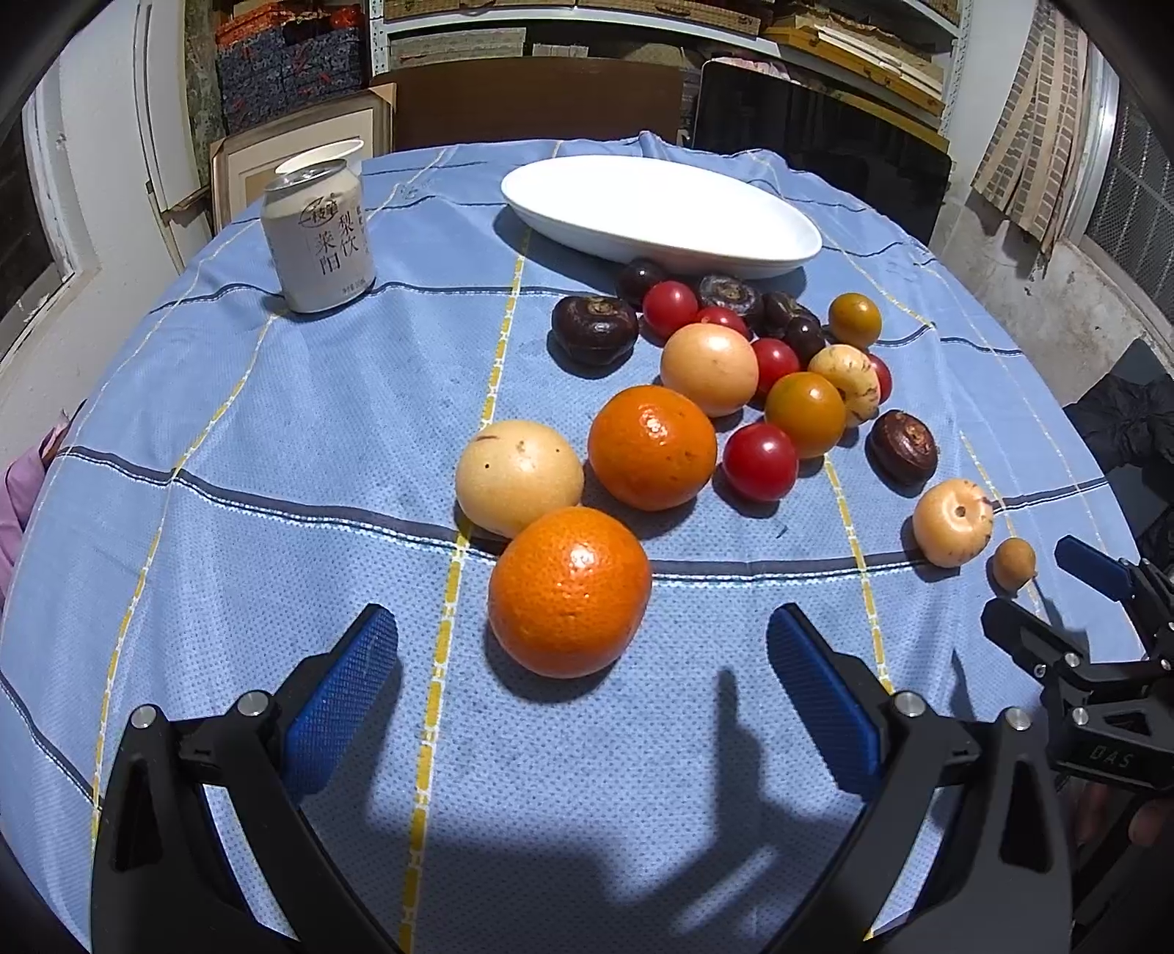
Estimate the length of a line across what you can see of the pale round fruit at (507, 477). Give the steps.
Actual span ≈ 4.1 cm
Edge pixels: (458, 503), (570, 445)
Span in the image = sqrt((570 - 458)^2 + (503 - 445)^2) = 126 px
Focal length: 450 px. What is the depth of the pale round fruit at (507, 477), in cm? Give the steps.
Depth = focal length * actual span / span in the image = 450 * 4.1 / 126 = 14.6 cm
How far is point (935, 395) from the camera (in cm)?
21.8
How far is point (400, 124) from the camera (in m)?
0.903
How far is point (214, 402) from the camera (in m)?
0.187
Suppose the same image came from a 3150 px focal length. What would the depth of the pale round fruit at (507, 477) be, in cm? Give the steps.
Depth = focal length * actual span / span in the image = 3150 * 4.1 / 126 = 102.5 cm
